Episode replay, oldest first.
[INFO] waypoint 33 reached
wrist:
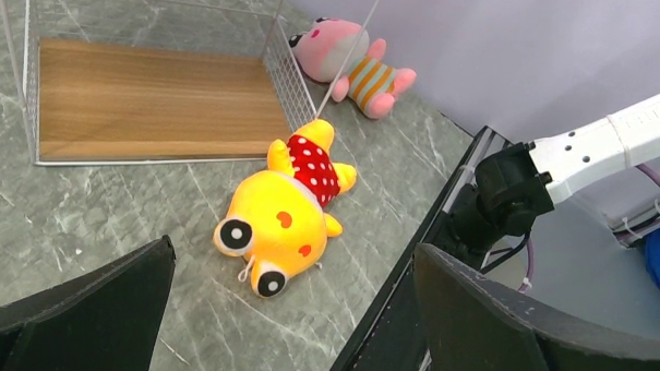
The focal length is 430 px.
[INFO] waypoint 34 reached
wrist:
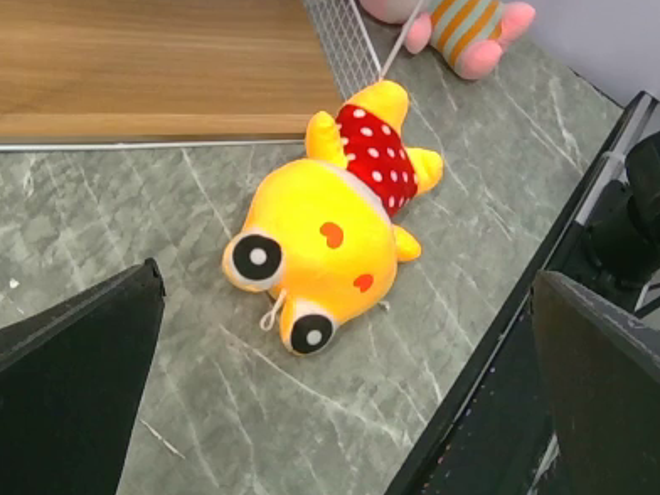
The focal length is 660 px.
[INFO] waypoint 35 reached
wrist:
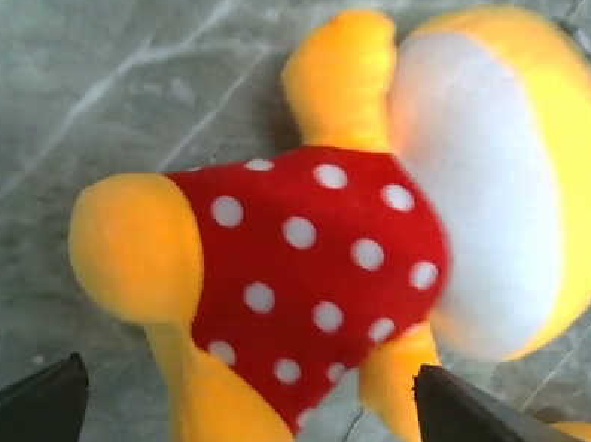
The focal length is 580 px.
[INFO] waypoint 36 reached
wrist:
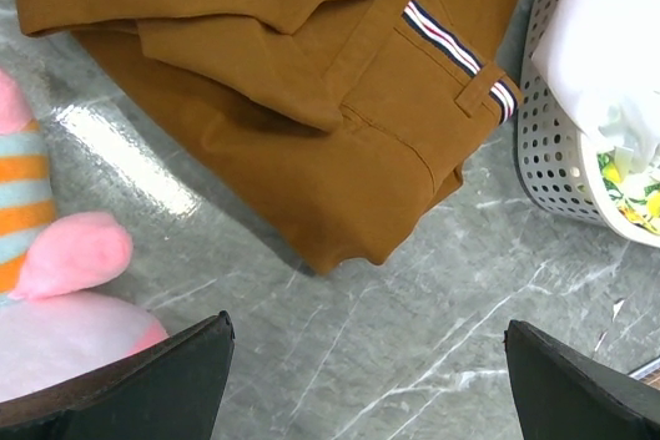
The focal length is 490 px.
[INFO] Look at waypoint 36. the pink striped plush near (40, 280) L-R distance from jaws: 4.8 inches to the left.
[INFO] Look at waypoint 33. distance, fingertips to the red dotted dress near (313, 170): 13.1 inches.
